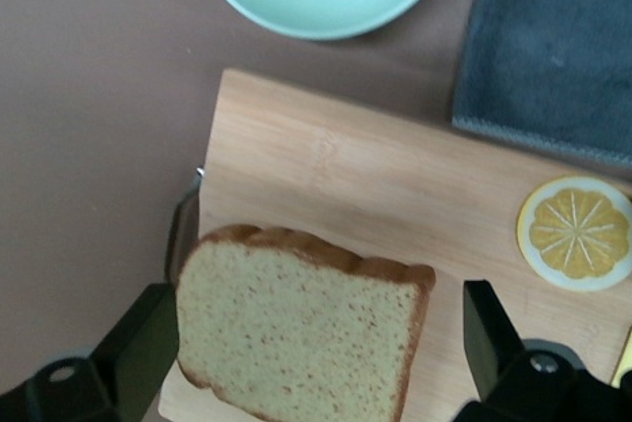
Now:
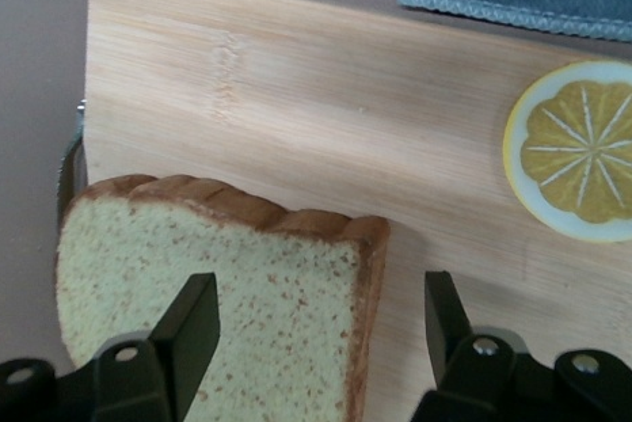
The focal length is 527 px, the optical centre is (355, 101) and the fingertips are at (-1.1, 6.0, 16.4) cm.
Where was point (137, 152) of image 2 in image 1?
[244, 207]
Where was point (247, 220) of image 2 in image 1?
[337, 265]
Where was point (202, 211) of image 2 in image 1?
[304, 256]
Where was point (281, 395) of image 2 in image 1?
[349, 390]
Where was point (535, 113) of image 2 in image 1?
[540, 205]
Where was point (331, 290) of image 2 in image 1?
[395, 316]
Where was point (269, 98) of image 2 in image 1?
[354, 178]
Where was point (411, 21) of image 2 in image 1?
[461, 136]
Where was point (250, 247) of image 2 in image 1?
[338, 284]
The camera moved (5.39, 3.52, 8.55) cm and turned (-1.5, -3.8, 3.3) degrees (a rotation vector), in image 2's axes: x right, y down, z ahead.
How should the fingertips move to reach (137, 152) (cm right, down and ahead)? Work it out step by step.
Match in image 1: (244, 207)
Lens distortion: small
With the camera's turn undone = (244, 207) rotated by (1.5, 3.8, -3.3) degrees = (286, 197)
Disparity in x = 286 − 137 = 149 px
Pixels from centre = 286 − 355 = -69 px
Depth = (focal length × move right − pixels from centre × move ahead) / disparity = (527 × 5.39 − (-69) × 8.55) / 149 = (2840.53 − (-589.95)) / 149 = 3430.48 / 149 = 23.0 cm
Right of the camera = (x − centre x) × depth / focal length = (137 − 355) × 23.0 / 527 = -9.5 cm
Down from the camera = (y − centre y) × depth / focal length = (152 − 101) × 23.0 / 527 = 2.2 cm
From the fingertips = (right, down, depth) − fingertips = (-9.5, 2.2, 23.0) − (-1.1, 6.0, 16.4) = (-8.4, -3.8, 6.6) cm
Would closing now pinch that exact spot? no
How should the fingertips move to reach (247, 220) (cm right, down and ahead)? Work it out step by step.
Match in image 1: (337, 265)
Lens distortion: small
With the camera's turn undone = (337, 265) rotated by (1.5, 3.8, -3.3) degrees = (381, 250)
Disparity in x = 381 − 247 = 134 px
Pixels from centre = 381 − 355 = 26 px
Depth = (focal length × move right − pixels from centre × move ahead) / disparity = (527 × 5.39 − 26 × 8.55) / 134 = (2840.53 − 222.3) / 134 = 2618.23 / 134 = 19.5 cm
Right of the camera = (x − centre x) × depth / focal length = (247 − 355) × 19.5 / 527 = -4.0 cm
Down from the camera = (y − centre y) × depth / focal length = (220 − 101) × 19.5 / 527 = 4.4 cm
From the fingertips = (right, down, depth) − fingertips = (-4.0, 4.4, 19.5) − (-1.1, 6.0, 16.4) = (-2.9, -1.6, 3.1) cm
Would closing now pinch that exact spot? no
